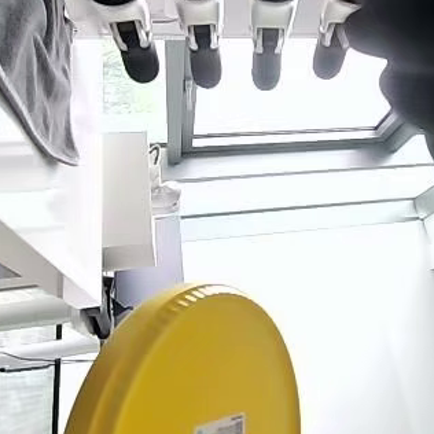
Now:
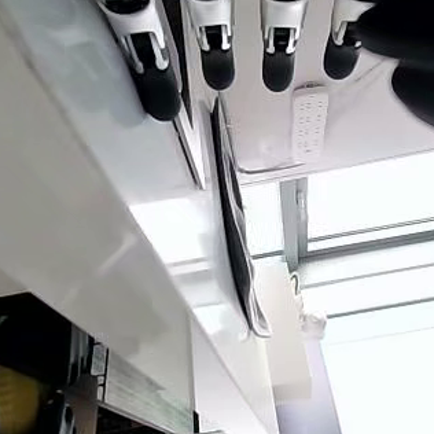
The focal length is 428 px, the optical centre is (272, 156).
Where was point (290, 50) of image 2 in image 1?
moved
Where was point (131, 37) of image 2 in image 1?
moved
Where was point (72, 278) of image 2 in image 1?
out of view
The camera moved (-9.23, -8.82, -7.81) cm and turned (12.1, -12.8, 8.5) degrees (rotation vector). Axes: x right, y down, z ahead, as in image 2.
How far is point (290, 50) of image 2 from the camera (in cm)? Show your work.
In image 1: it moved, so can't triangulate
Estimated depth ≈ 15.7 cm
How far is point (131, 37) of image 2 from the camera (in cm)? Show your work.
In image 1: it moved, so can't triangulate
Estimated depth ≈ 12.1 cm
